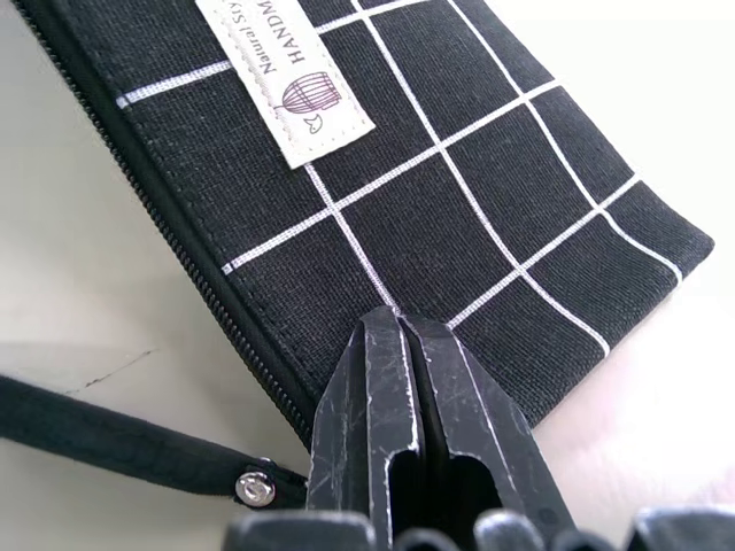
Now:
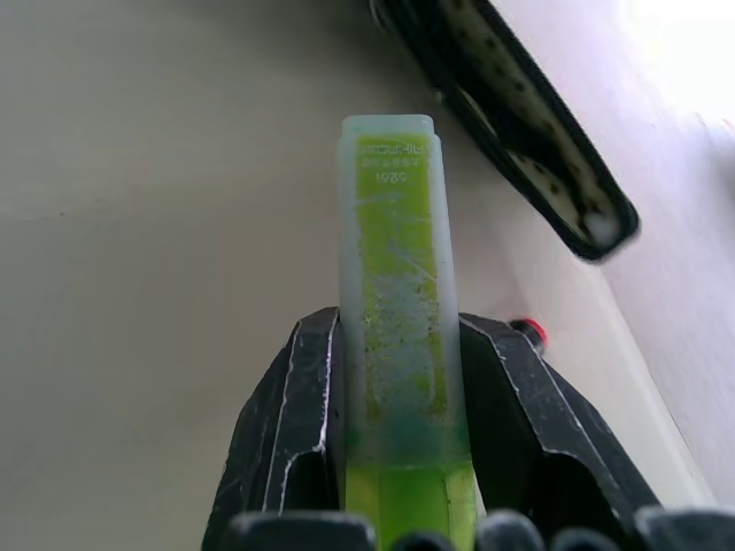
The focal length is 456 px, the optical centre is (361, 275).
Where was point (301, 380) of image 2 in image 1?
on the gripper
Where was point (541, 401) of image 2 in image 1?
on the gripper
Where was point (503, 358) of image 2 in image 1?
on the gripper
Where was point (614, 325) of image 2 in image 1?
out of view
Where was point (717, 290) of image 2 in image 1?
out of view
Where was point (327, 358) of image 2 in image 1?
on the gripper
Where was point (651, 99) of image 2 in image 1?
out of view
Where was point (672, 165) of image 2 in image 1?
out of view
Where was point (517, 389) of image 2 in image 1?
on the gripper
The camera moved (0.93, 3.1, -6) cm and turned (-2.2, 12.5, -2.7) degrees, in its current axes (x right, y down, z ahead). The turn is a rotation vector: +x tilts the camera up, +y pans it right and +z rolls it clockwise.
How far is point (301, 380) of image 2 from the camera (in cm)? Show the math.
Same point in image 1: it moves with the camera, so can't triangulate
Depth by eye ≈ 6.7 cm
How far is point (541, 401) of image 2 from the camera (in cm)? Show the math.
Same point in image 1: it moves with the camera, so can't triangulate
Depth by eye ≈ 6.3 cm
